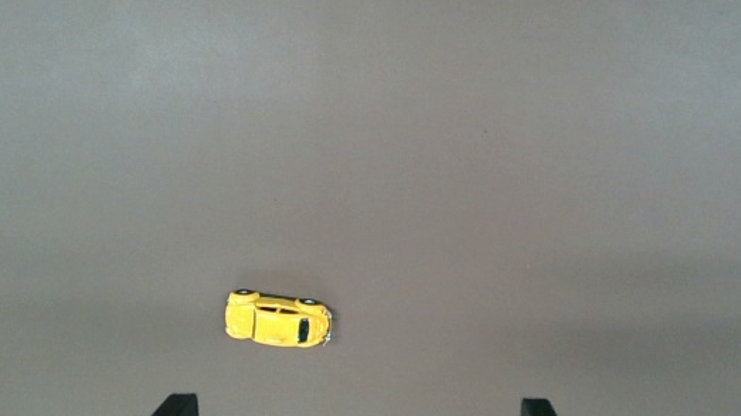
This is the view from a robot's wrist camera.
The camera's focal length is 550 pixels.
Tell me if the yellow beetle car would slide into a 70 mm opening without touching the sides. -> yes
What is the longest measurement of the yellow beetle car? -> around 106 mm
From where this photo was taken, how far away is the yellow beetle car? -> around 532 mm
